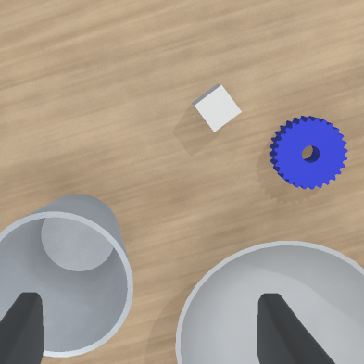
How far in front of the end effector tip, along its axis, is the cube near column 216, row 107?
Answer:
~7.9 inches
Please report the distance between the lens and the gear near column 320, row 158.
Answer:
~12.4 inches
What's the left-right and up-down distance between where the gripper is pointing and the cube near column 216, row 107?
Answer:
right 1.6 inches; up 1.2 inches
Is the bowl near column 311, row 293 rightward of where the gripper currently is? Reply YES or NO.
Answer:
YES
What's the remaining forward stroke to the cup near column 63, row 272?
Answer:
~8.2 inches
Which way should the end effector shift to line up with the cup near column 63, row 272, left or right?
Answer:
left
